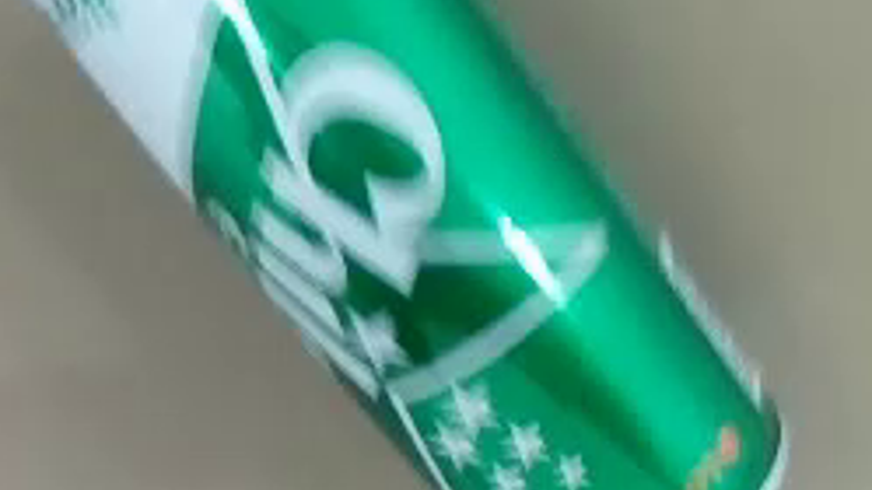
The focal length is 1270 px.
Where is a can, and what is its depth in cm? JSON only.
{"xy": [390, 215], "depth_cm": 15.8}
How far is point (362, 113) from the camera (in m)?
0.155
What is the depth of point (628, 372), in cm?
17.1
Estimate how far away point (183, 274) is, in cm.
21.0
